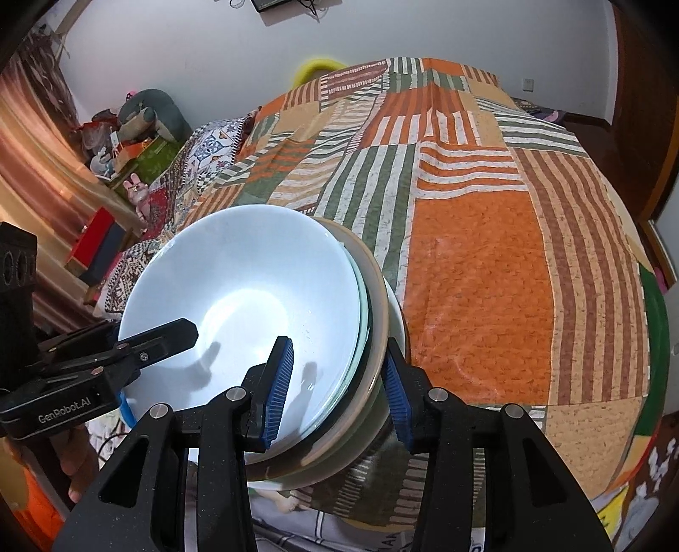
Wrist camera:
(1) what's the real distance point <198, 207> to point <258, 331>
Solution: 37.5 cm
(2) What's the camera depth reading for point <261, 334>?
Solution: 16.3 cm
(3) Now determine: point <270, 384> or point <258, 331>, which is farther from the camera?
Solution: point <258, 331>
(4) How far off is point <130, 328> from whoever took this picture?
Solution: 13.1 cm
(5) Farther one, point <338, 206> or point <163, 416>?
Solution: point <338, 206>
